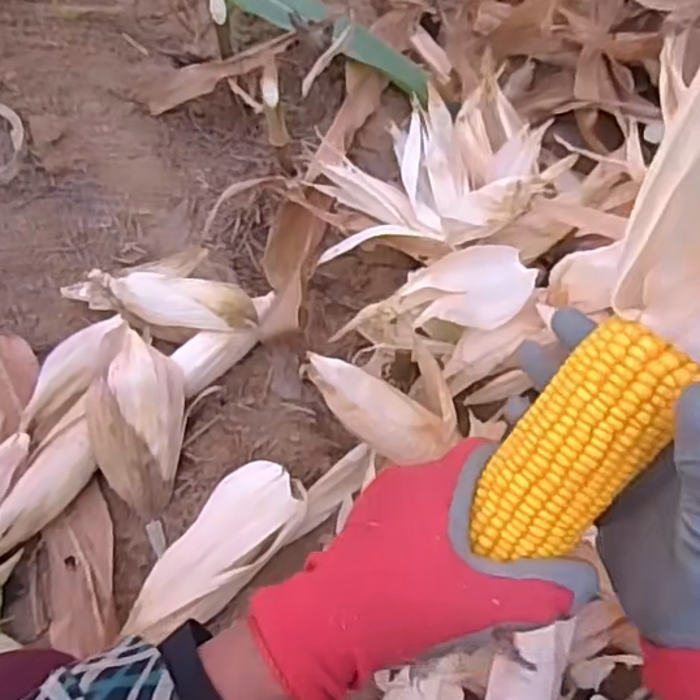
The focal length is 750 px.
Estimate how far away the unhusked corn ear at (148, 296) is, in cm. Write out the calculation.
Edge pixels: (62, 290), (258, 318)
Actual size ≈ 22.9 cm
Apparent size = √((258 − 62)² + (318 − 290)²) = 198 px
Distance = focal length × actual size ÷ apparent size = 750 × 22.9 ÷ 198 = 86.7 cm
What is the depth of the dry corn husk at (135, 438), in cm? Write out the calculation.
Edge pixels: (165, 355), (158, 555)
Actual size ≈ 21.5 cm
Apparent size = √((165 − 158)² + (555 − 355)²) = 200 px
Distance = focal length × actual size ÷ apparent size = 750 × 21.5 ÷ 200 = 80.6 cm
